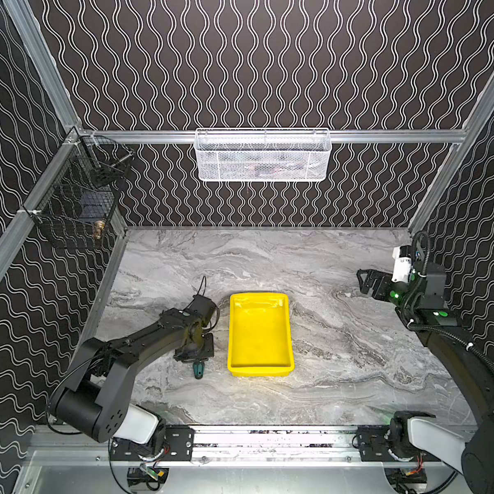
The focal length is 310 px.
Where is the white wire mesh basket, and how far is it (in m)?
(239, 155), 0.614 m
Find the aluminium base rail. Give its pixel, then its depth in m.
(215, 446), 0.771 m
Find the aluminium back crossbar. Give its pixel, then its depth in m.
(87, 137), 0.931 m
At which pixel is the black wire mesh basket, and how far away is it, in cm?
(81, 201), 92.5 cm
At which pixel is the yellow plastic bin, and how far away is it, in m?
(261, 339), 0.927 m
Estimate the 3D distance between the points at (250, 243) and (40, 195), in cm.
67.7
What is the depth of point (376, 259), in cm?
114.8
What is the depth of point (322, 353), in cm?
91.0
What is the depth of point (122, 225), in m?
1.23
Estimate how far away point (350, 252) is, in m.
1.16
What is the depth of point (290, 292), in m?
1.05
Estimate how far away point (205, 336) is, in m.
0.83
